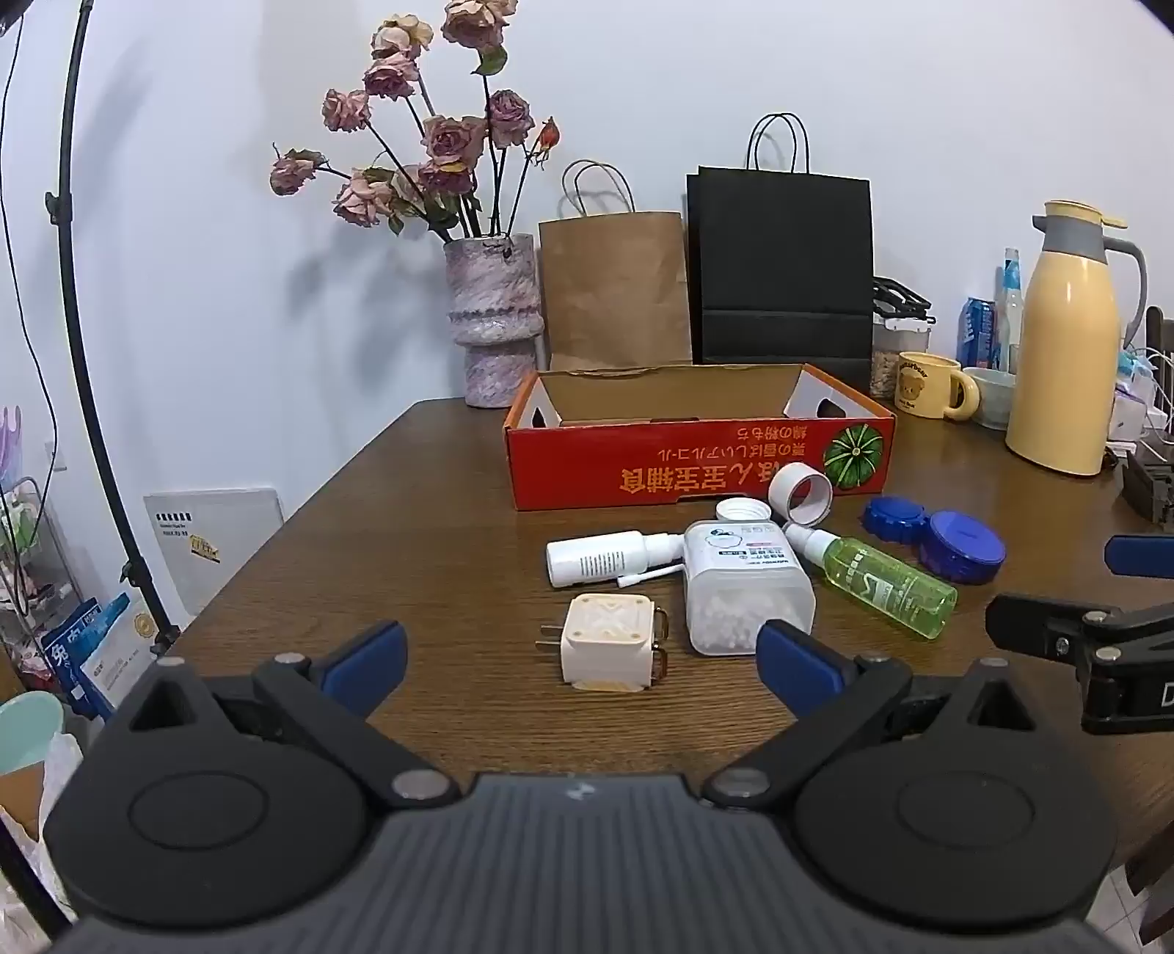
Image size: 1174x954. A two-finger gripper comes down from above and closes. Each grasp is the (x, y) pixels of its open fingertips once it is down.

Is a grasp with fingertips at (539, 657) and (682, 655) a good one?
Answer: Yes

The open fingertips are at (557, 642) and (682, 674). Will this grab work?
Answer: Yes

